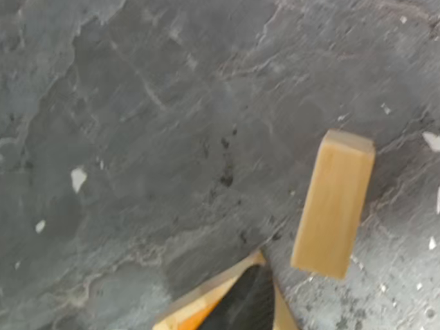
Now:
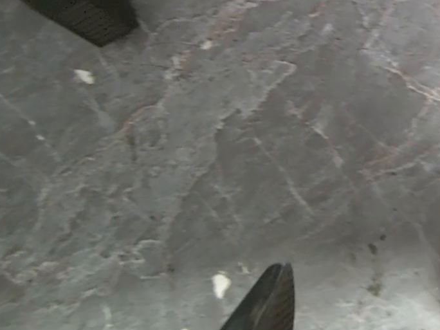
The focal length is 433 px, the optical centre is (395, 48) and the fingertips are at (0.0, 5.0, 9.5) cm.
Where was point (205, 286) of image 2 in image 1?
[63, 180]
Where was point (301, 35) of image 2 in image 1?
out of view
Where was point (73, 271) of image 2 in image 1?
out of view
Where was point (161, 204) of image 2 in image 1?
[20, 105]
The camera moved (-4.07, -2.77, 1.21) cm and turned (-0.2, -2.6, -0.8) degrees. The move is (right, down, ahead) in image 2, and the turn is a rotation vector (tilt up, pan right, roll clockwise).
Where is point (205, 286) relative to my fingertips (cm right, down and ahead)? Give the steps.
Match in image 1: (63, 180)
Lens distortion: small
Without the rotation = (63, 180) rotated by (0.2, 2.6, 0.8) degrees = (92, 170)
Disparity in y = 170 - 286 = -116 px
Pixels from centre = 170 - 48 = 122 px
Depth = (focal length * move down - pixels from centre * move ahead) / disparity = (433 * (-2.77) - 122 * 1.21) / (-116) = (-1199.41 - 147.62) / (-116) = -1347.03 / (-116) = 11.6 cm
Right of the camera: about -5.1 cm
Down from the camera: about 6.0 cm
From the fingertips = (right, down, depth) - fingertips = (-5.1, 6.0, 11.6) - (0.0, 5.0, 9.5) = (-5.1, 1.0, 2.1) cm
Between the fingers? no
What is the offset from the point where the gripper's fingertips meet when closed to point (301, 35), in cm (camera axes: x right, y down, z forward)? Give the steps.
Match in image 1: out of view, so can't triangulate
Estimated depth: about 12.8 cm
Right of the camera = (x - centre x) * depth / focal length = (301 - 395) * 12.8 / 433 = -2.8 cm
Down from the camera = (y - centre y) * depth / focal length = (35 - 48) * 12.8 / 433 = -0.4 cm
From the fingertips = (right, down, depth) - fingertips = (-2.8, -0.4, 12.8) - (0.0, 5.0, 9.5) = (-2.8, -5.4, 3.3) cm
Between the fingers? no
